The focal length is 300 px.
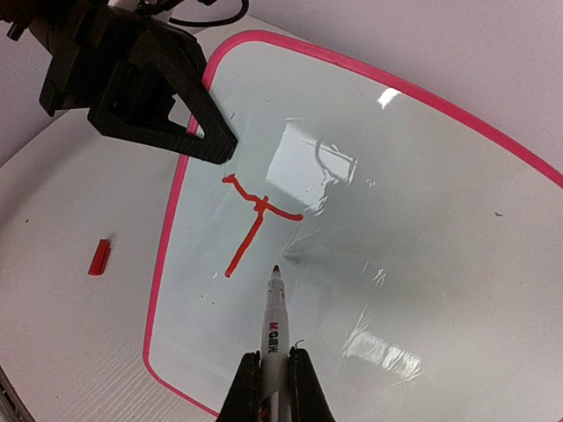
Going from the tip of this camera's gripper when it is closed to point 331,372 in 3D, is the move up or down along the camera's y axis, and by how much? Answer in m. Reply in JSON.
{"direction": "down", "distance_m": 0.055}

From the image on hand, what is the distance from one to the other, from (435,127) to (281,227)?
9.7 centimetres

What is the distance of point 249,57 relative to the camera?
0.14m

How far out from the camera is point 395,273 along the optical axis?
15.5 centimetres

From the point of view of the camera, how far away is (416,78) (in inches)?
18.30

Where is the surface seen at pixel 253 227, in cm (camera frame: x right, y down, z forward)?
(-1.3, 0.9, 17.3)

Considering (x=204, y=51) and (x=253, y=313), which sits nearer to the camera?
(x=253, y=313)

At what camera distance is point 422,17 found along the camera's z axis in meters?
0.37

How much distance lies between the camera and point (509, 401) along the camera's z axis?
14.6 cm

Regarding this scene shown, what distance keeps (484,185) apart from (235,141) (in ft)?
0.43

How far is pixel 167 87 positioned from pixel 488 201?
0.19m

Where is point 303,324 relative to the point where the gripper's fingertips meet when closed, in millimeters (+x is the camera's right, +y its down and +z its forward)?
(17, 18, 85)

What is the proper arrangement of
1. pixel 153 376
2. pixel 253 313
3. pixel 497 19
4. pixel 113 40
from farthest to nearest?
pixel 497 19 → pixel 153 376 → pixel 253 313 → pixel 113 40

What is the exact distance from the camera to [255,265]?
0.18 m

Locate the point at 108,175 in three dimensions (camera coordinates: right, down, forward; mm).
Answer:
(-217, -47, 350)

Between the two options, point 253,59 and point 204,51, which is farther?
point 204,51

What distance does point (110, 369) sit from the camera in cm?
24.3

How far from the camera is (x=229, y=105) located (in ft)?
0.50

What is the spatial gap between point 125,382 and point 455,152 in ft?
1.07

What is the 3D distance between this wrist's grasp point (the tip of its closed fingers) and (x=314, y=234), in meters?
0.08

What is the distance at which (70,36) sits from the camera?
0.362 ft

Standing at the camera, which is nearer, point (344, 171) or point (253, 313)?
point (344, 171)

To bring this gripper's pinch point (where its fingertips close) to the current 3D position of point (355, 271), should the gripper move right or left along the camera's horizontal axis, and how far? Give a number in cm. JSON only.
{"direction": "right", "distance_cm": 4.5}

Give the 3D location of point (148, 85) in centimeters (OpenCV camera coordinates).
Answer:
(-7.2, -7.1, 15.0)

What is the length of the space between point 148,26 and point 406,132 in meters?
0.14

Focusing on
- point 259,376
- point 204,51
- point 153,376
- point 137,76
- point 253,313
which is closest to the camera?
point 259,376

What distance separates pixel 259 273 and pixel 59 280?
26.1cm
